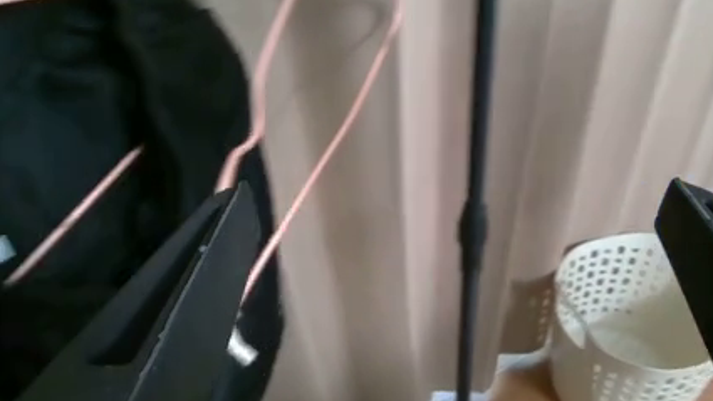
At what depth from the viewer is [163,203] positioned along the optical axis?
40.9 centimetres

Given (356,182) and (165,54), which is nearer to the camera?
(165,54)

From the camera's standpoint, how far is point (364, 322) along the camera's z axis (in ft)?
3.20

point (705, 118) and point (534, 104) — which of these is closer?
point (534, 104)

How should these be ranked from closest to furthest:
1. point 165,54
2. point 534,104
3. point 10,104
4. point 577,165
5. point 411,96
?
1. point 10,104
2. point 165,54
3. point 411,96
4. point 534,104
5. point 577,165

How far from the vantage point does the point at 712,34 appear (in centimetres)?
96.0

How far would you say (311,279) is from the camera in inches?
32.01

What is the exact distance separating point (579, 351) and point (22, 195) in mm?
997

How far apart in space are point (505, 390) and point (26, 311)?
1220 millimetres

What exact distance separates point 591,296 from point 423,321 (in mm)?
559

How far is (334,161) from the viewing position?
2.493ft

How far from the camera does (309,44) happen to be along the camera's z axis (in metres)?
0.65

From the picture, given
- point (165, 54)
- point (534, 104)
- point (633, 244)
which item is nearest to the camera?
point (165, 54)

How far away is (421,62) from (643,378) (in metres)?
0.76

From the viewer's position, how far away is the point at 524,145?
0.84 meters

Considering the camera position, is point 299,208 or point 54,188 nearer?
point 54,188

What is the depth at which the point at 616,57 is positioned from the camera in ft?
2.88

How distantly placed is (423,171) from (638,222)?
27.66 inches

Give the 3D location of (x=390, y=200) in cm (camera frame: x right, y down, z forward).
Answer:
(4.7, 0.0, 77.2)

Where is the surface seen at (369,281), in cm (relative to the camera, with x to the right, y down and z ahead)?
(2.2, 13.1, 89.6)

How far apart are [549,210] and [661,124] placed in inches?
11.89

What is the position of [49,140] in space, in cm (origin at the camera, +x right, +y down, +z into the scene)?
(-19.1, -3.7, 36.9)

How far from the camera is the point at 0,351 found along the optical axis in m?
0.28
